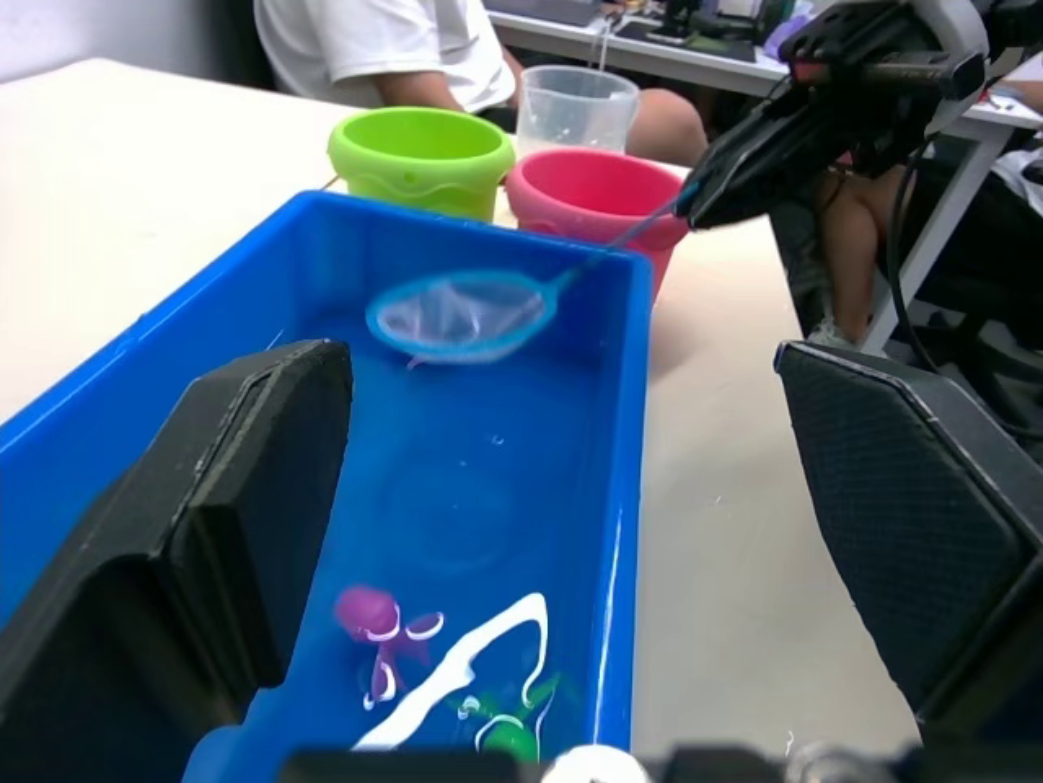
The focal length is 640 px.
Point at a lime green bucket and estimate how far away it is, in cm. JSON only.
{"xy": [435, 142], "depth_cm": 44.1}
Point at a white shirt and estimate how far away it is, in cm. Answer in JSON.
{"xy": [323, 44], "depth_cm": 82.5}
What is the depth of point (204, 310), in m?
0.262
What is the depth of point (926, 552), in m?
0.065
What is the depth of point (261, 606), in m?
0.064
